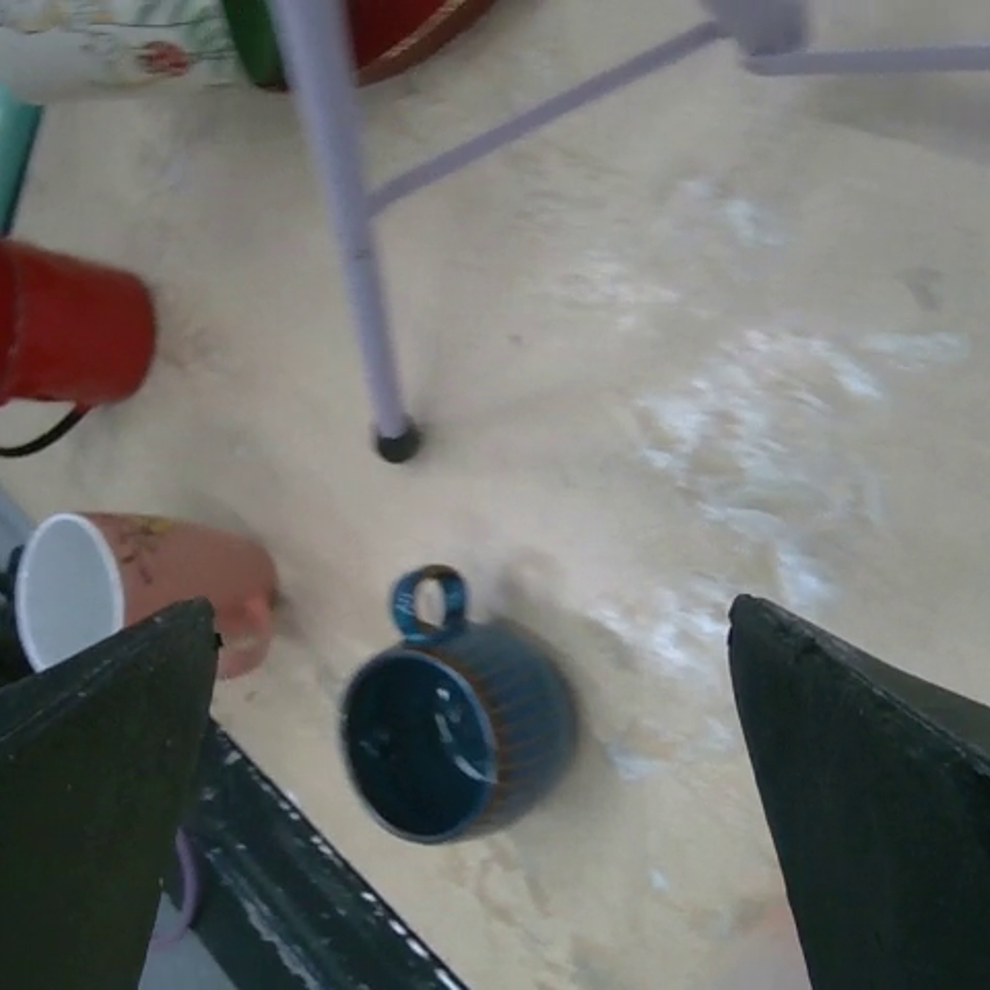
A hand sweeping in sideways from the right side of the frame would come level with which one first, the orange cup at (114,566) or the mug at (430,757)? The mug.
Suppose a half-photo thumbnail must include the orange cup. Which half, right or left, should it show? Left.
